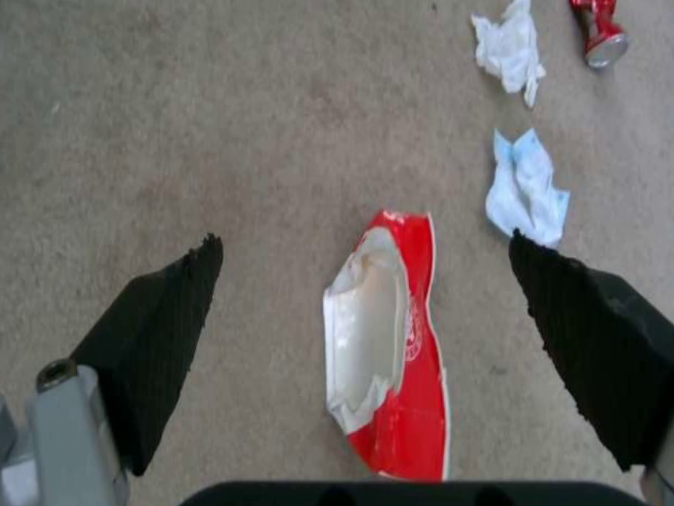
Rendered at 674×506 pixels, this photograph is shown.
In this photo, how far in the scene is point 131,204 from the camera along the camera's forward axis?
0.23 meters

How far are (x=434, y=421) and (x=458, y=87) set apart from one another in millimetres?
269

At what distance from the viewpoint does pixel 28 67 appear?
0.726 feet

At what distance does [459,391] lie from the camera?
11.80 inches

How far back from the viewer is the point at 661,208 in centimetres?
51.3

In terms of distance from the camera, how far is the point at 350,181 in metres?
0.30

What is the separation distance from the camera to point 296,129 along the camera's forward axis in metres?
0.29

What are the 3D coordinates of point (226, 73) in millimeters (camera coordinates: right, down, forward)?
(-87, -105, 275)

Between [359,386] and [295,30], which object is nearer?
[359,386]

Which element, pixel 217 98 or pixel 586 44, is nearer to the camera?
pixel 217 98

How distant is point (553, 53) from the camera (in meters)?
0.48

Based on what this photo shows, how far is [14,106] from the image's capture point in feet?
0.70

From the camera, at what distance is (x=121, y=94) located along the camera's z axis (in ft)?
0.79

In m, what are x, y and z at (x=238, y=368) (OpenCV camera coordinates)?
(-0.065, 0.057, 0.234)

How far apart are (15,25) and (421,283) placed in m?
0.30

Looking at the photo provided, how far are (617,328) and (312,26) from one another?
0.993 feet

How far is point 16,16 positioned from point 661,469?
13.53 inches

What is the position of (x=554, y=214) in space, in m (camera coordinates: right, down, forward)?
(0.235, -0.032, 0.381)

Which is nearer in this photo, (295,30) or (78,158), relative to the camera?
(78,158)

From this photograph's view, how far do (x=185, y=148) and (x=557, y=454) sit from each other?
14.99 inches

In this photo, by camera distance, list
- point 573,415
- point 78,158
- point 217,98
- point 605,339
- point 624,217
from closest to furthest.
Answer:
1. point 605,339
2. point 78,158
3. point 217,98
4. point 573,415
5. point 624,217

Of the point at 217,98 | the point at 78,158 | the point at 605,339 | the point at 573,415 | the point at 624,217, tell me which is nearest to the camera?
the point at 605,339

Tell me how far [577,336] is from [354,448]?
6.72 inches
